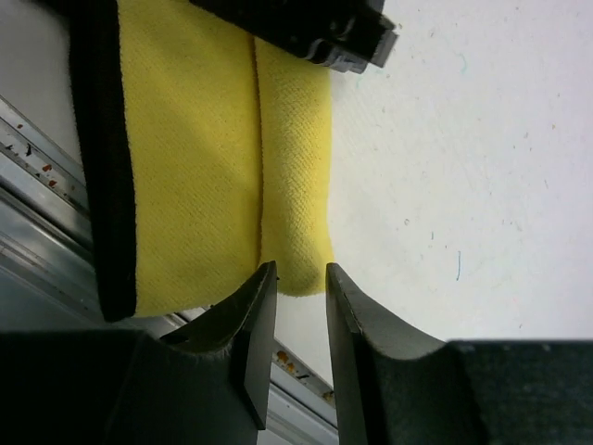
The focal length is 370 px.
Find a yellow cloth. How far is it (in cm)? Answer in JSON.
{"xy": [229, 132], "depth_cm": 15.5}
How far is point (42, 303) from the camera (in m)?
0.142
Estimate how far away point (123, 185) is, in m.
0.135
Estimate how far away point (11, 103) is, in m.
0.130
